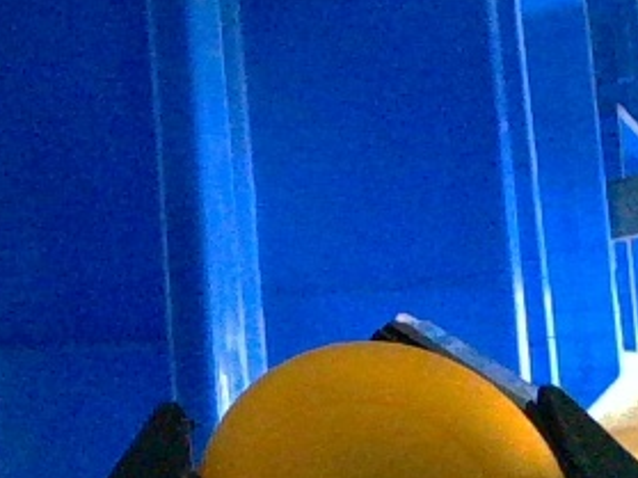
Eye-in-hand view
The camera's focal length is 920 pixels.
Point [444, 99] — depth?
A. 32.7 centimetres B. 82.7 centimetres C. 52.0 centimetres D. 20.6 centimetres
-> C
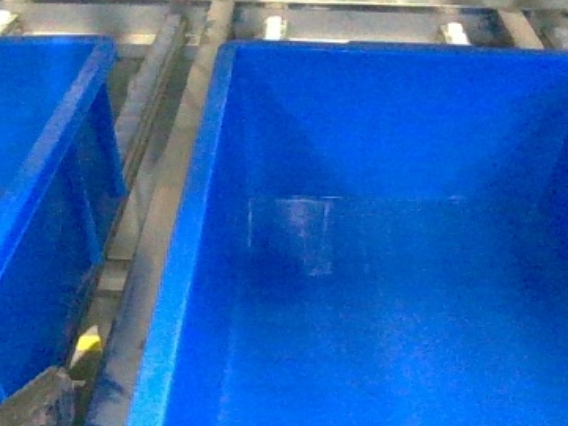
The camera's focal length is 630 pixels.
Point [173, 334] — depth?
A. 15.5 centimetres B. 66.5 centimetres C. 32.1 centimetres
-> C
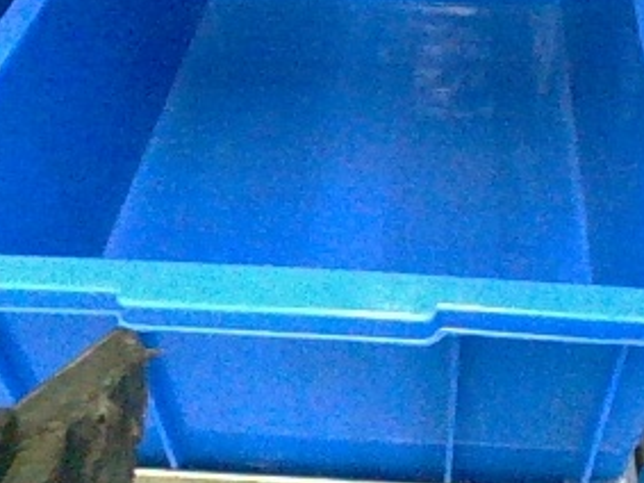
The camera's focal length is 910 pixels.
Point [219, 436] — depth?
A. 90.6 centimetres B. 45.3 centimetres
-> B
